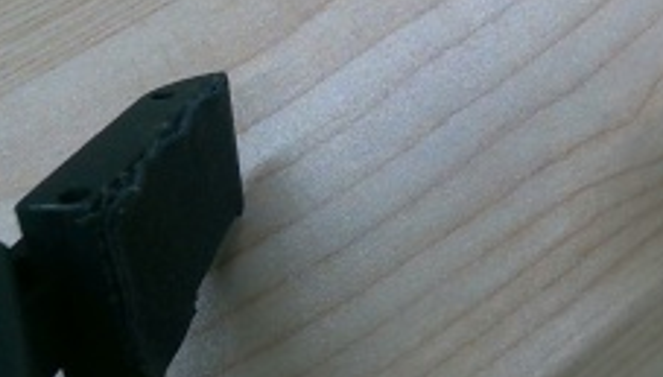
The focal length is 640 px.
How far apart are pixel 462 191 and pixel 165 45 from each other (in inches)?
2.44

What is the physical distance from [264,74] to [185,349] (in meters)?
0.048

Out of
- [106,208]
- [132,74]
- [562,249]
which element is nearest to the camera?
[106,208]

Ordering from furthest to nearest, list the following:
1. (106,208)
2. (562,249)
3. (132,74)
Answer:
(132,74)
(562,249)
(106,208)

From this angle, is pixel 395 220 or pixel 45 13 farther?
pixel 45 13

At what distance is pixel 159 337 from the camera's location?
81 mm

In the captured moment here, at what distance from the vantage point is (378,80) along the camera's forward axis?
0.115 metres

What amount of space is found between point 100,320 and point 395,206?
50 mm

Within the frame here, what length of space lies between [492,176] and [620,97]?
2.8 centimetres

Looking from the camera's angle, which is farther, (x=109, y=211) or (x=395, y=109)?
(x=395, y=109)

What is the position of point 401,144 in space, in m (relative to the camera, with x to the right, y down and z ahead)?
(0.013, -0.008, 0.111)

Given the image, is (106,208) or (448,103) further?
(448,103)

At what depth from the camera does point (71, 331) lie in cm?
7.6

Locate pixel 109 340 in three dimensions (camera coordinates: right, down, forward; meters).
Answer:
(-0.024, 0.016, 0.076)

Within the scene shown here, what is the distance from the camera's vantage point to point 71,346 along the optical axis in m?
0.077

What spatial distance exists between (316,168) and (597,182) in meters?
0.048

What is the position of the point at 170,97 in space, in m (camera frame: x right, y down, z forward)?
(-0.022, -0.013, 0.094)

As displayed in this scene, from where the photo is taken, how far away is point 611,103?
10.7cm

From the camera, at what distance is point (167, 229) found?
3.22 inches

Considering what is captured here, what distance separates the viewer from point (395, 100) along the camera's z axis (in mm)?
113

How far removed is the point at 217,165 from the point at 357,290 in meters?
0.030

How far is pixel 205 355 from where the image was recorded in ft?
0.343

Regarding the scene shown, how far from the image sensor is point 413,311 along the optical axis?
10.2 cm
